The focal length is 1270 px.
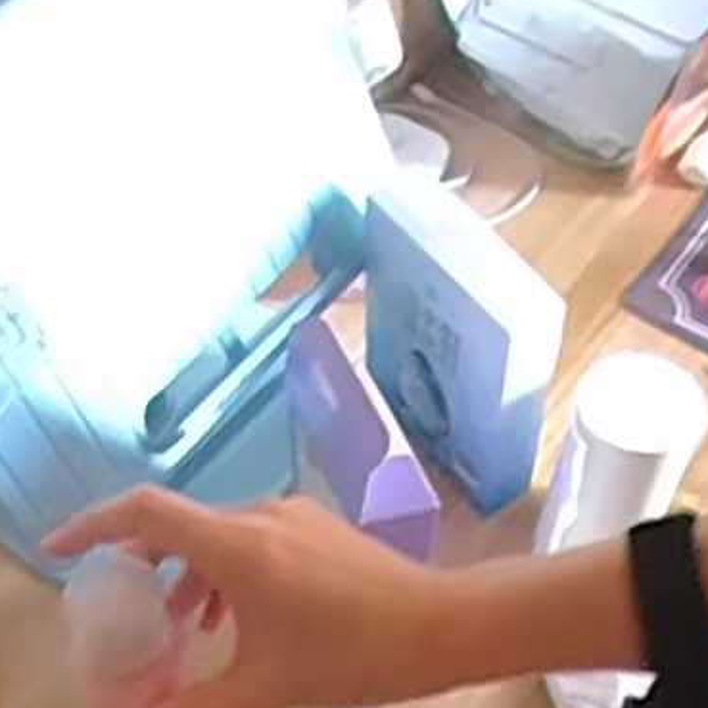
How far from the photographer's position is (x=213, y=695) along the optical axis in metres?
0.427

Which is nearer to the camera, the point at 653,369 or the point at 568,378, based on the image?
the point at 653,369

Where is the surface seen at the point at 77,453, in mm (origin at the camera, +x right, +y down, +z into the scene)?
(-130, 48, 609)

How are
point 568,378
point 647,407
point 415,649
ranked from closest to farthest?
1. point 415,649
2. point 647,407
3. point 568,378

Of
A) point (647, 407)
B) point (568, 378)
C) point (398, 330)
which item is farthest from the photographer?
point (568, 378)

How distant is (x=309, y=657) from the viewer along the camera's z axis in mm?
423

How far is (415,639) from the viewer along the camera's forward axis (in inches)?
16.52

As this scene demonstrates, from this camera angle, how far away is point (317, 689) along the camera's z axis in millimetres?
424

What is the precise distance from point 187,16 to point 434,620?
1.370 feet

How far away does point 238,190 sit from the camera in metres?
0.766

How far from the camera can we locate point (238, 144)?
751mm

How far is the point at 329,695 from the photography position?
0.425 metres

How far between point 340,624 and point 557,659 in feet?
0.242

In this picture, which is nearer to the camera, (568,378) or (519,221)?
(568,378)

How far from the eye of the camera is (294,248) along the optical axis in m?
0.709

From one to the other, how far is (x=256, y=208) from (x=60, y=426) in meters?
0.222

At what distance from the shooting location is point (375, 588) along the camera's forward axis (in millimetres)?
425

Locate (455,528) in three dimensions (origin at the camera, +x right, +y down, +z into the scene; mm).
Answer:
(63, 109, 781)

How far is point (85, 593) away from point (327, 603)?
8.5 centimetres

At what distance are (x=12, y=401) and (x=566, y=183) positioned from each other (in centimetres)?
54.9

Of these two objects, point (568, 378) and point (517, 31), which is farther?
point (517, 31)

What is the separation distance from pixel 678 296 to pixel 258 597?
56.1cm

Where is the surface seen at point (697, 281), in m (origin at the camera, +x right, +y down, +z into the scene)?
(0.249, -0.053, 0.911)
